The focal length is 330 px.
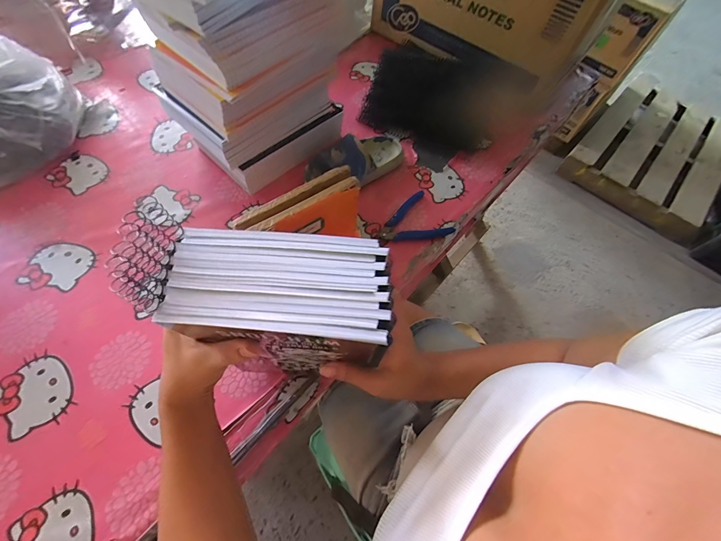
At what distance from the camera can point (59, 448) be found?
1.146 ft

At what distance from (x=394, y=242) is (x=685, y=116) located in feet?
7.58

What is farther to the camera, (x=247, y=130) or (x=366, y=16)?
(x=366, y=16)

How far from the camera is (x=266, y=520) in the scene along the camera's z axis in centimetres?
99.3

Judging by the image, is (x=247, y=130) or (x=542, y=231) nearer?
(x=247, y=130)

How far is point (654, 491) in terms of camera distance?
156 mm

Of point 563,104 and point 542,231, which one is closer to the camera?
point 563,104

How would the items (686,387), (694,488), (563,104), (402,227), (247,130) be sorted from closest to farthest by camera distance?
1. (694,488)
2. (686,387)
3. (247,130)
4. (402,227)
5. (563,104)

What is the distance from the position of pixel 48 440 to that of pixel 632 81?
278.7 centimetres

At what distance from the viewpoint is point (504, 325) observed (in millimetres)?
1334

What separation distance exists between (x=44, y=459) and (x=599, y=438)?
0.50m

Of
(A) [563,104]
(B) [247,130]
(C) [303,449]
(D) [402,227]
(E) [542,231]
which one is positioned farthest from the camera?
(E) [542,231]

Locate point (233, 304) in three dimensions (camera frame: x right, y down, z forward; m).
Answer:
(-0.082, 0.022, 0.214)

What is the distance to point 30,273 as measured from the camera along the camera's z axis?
0.44 meters

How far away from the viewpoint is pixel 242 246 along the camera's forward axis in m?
0.23

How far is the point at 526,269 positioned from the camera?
1.49 meters

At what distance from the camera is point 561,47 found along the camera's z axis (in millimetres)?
566

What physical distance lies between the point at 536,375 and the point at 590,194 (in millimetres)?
1794

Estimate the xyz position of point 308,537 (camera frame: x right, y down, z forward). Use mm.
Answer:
(-159, 811, 1005)

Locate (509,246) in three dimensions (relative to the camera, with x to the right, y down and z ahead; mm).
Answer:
(700, -111, 1553)

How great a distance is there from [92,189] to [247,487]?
0.94m

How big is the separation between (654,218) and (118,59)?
2032 millimetres

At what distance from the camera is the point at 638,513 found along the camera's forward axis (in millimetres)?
154
